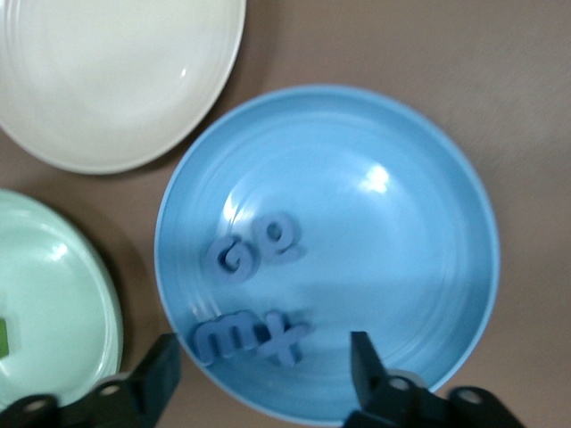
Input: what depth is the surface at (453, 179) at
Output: 7.4 inches
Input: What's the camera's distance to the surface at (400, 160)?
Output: 7.9 inches
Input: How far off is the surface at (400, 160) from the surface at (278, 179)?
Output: 2.9 inches
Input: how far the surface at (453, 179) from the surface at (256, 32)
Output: 5.9 inches
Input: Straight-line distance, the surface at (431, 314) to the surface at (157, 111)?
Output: 8.5 inches
